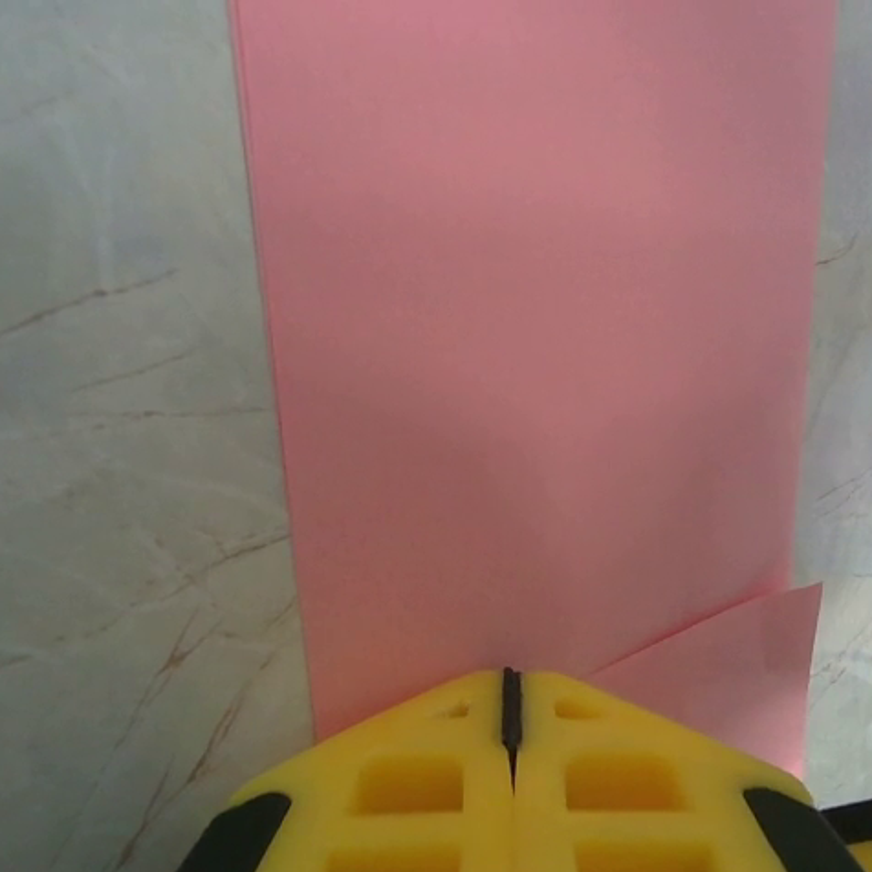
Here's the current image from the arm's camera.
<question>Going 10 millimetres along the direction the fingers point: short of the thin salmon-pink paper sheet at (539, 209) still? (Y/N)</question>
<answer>Y</answer>
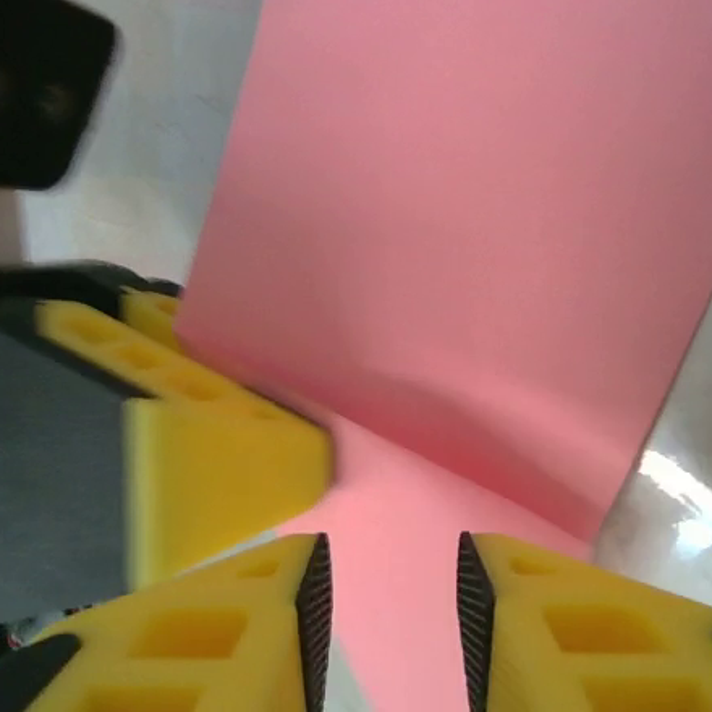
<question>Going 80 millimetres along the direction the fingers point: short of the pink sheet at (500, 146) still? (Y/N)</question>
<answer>N</answer>
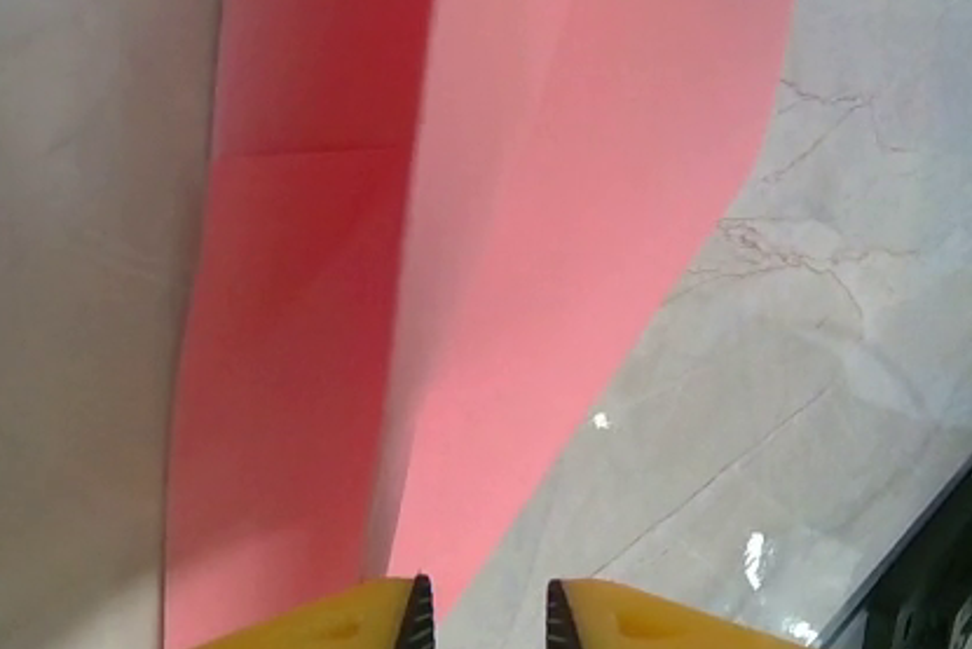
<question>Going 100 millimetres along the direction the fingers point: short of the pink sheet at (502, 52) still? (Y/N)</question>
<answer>N</answer>
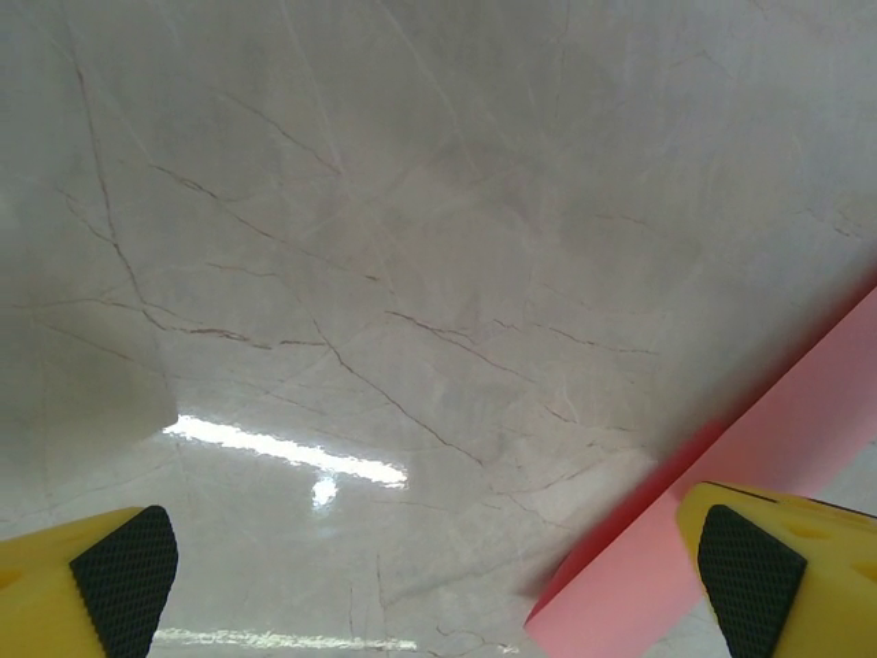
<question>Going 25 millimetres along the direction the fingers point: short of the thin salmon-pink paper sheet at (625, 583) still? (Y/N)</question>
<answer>Y</answer>
